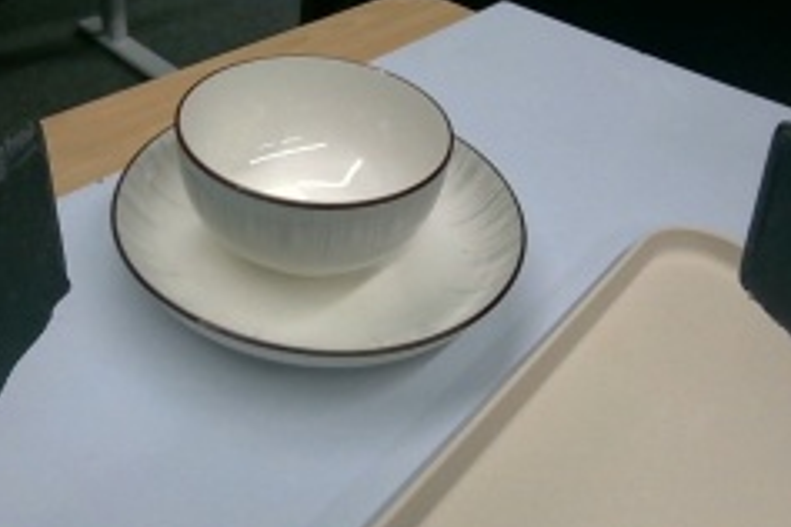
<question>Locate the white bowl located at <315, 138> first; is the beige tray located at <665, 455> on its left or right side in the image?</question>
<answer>right</answer>
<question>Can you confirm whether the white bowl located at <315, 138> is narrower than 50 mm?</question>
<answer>No.</answer>
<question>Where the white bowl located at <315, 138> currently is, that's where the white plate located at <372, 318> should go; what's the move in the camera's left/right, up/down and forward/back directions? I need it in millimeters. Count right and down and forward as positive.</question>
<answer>[-26, -78, +56]</answer>
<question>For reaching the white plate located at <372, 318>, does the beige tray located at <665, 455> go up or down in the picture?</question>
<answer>up</answer>
